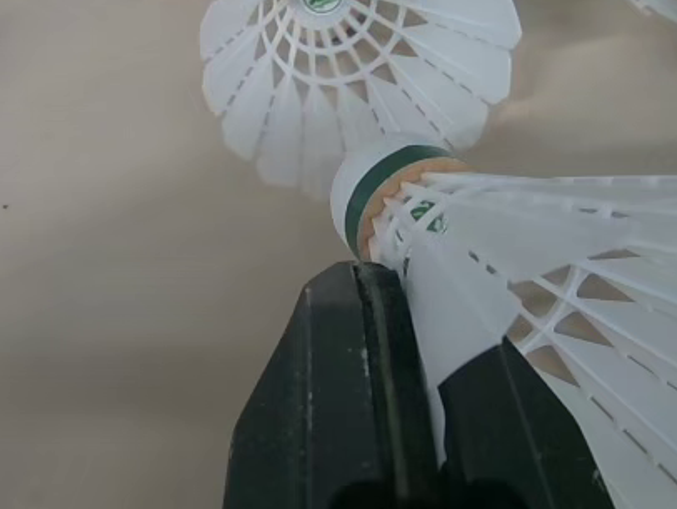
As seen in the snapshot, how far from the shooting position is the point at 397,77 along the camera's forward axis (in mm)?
157

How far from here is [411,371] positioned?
66 millimetres

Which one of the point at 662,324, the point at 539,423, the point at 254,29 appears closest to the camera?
the point at 539,423

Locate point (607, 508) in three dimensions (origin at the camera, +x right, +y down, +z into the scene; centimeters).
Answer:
(2.4, 2.3, 6.0)

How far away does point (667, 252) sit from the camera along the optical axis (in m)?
0.091

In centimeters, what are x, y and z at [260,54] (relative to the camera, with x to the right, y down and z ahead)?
(-2.0, -5.1, 16.5)

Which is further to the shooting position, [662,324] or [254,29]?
[254,29]

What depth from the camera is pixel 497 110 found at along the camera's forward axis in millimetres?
160

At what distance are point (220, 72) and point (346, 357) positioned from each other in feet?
0.396

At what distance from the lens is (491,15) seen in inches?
5.87

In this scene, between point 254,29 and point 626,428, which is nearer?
point 626,428

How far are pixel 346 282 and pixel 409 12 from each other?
0.101 meters

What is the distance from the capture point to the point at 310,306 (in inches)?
2.94

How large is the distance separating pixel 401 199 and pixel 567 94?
0.074 meters

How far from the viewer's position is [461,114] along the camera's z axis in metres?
0.151

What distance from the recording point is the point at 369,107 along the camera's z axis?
159mm

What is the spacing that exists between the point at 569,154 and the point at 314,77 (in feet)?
0.206

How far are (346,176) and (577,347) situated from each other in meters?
0.050

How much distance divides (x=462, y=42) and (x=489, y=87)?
1.3cm

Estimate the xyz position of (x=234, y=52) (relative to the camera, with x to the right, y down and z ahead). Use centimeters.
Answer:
(-2.7, -5.2, 16.6)

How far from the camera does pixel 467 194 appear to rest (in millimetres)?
101

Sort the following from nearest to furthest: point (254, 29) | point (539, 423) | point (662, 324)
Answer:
1. point (539, 423)
2. point (662, 324)
3. point (254, 29)
